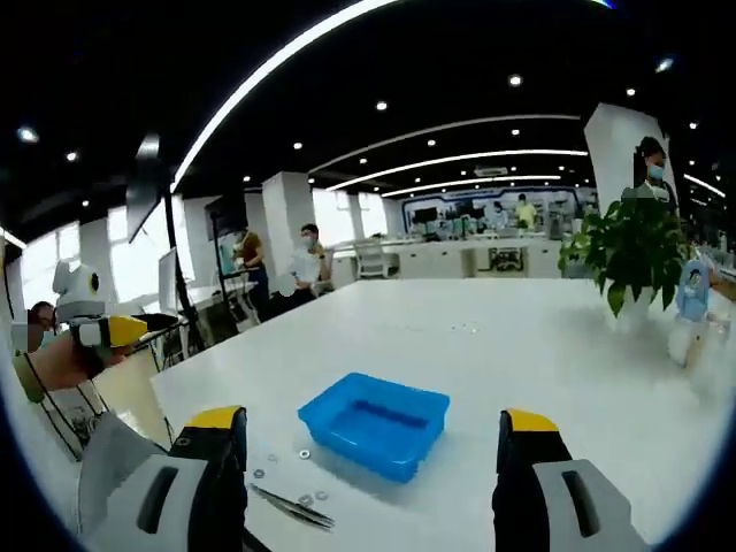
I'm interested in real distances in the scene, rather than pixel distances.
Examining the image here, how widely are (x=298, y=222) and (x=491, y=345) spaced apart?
424.4 cm

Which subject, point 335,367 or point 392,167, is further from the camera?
point 392,167

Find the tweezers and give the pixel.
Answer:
(293,506)

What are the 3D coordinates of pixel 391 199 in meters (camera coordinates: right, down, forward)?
(0.500, -2.291, 5.455)

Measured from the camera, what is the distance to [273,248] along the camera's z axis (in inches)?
171.49

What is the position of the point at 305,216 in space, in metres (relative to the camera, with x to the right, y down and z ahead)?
(-1.220, -1.480, 4.272)

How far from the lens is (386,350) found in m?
0.667

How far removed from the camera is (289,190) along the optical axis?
397.7cm

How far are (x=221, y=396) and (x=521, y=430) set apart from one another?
788mm

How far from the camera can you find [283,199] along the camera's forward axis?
3912mm

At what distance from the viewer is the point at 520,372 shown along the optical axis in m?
0.358

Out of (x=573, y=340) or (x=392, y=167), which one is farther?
(x=392, y=167)

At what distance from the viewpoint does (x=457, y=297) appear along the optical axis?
0.987 meters

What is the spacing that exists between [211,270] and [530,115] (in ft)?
19.523

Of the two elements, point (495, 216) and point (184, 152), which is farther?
point (495, 216)

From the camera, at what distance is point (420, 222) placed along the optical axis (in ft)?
16.624

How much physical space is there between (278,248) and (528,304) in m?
4.354

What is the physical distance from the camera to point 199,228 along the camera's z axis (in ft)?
12.050
